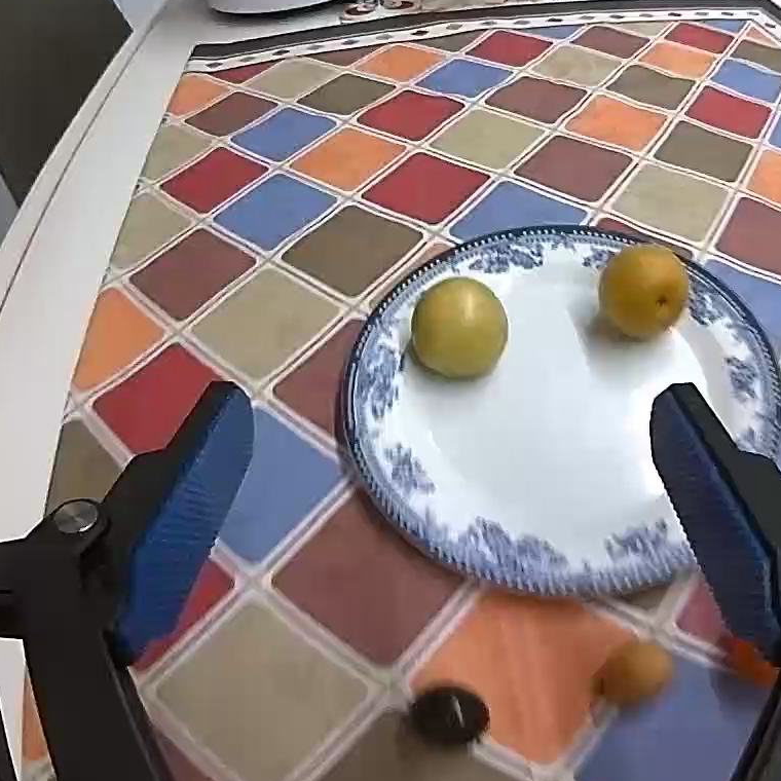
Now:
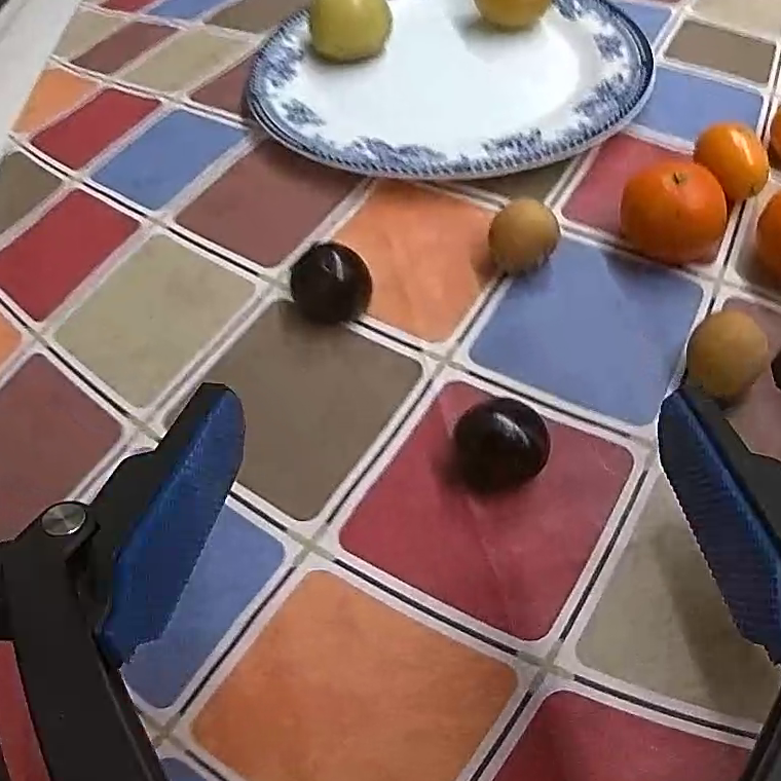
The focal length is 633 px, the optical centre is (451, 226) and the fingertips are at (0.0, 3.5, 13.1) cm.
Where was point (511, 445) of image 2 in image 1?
out of view
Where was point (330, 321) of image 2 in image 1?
[444, 742]
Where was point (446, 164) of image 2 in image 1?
[568, 577]
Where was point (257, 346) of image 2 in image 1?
[373, 758]
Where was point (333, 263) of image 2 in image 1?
[453, 709]
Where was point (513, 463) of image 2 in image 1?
out of view
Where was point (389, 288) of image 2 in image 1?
[503, 706]
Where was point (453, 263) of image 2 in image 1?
[565, 685]
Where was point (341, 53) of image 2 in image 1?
[450, 376]
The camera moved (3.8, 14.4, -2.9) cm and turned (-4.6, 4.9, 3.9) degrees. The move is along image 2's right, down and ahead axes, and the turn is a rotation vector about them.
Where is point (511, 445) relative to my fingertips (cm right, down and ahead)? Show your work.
Match in image 1: out of view, so can't triangulate
Estimated depth ≈ 16.6 cm
Right of the camera ≈ 1.6 cm
Down from the camera ≈ 6.0 cm
Offset = (right, down, depth) - fingertips = (1.6, 6.0, 16.6) - (0.0, 3.5, 13.1) = (1.6, 2.5, 3.5) cm
Between the fingers? no
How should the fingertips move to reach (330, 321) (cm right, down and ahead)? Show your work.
Match in image 1: (444, 742)
Lens distortion: too large to triangulate
Estimated depth ≈ 21.7 cm
Right of the camera = (x - centre x) × depth / focal length = (330 - 451) × 21.7 / 633 = -4.1 cm
Down from the camera = (y - centre y) × depth / focal length = (321 - 226) × 21.7 / 633 = 3.3 cm
Offset = (right, down, depth) - fingertips = (-4.1, 3.3, 21.7) - (0.0, 3.5, 13.1) = (-4.1, -0.2, 8.6) cm
Between the fingers? no
